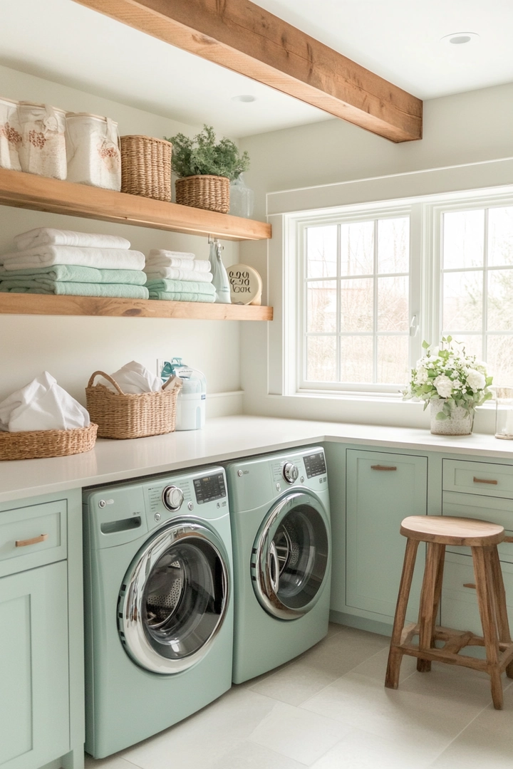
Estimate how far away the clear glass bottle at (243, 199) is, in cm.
362.9
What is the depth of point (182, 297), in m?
3.158
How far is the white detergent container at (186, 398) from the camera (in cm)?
324.4
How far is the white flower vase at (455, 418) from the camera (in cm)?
311.1
